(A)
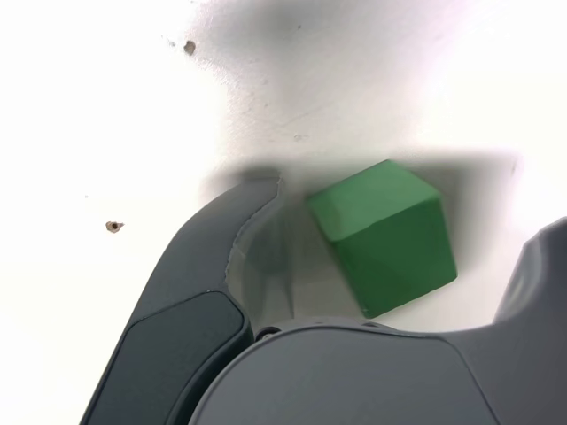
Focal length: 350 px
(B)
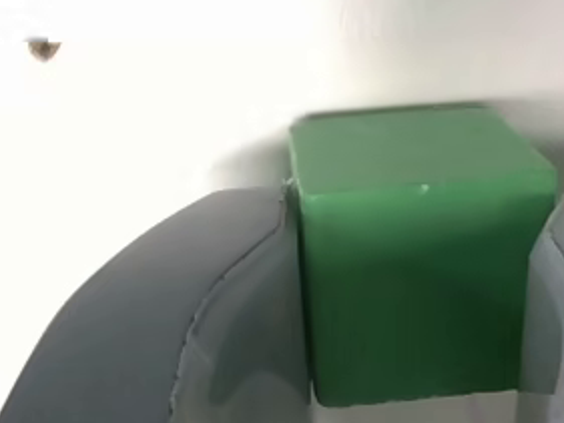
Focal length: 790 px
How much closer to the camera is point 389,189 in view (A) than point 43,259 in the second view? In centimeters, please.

5.4 centimetres

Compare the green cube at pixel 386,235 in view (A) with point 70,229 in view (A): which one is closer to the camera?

the green cube at pixel 386,235 in view (A)

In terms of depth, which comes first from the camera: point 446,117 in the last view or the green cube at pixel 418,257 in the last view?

the green cube at pixel 418,257 in the last view

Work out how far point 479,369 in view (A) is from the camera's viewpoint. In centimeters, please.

~5.3 centimetres

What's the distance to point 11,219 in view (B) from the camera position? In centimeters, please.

~17.4 centimetres

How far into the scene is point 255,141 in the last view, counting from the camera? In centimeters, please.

~16.6 centimetres

